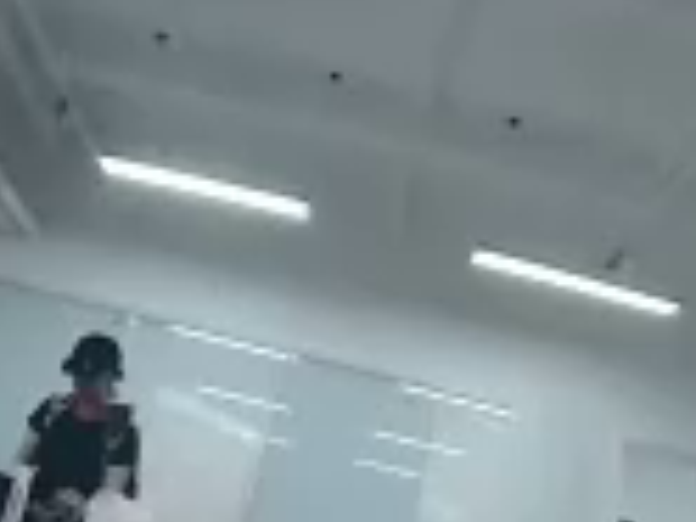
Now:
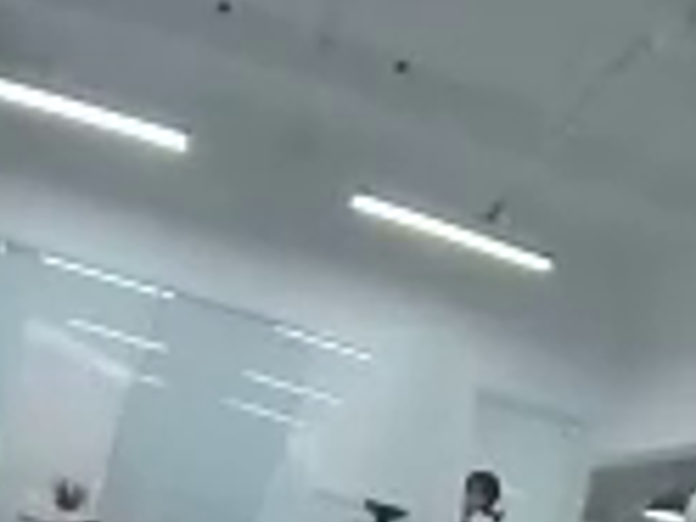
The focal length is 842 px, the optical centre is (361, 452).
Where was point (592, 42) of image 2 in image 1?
out of view
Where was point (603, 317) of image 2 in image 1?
out of view
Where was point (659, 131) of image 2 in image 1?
out of view
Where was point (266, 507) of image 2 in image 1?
out of view
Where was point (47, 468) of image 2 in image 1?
out of view
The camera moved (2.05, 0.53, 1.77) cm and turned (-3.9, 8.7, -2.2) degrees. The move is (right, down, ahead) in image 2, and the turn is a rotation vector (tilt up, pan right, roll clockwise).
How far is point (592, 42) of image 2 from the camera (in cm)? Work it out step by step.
Same point in image 1: out of view, so can't triangulate
Depth by eye ≈ 402.4 cm
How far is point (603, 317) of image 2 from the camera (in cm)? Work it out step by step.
Same point in image 1: out of view, so can't triangulate
Depth by eye ≈ 570.0 cm
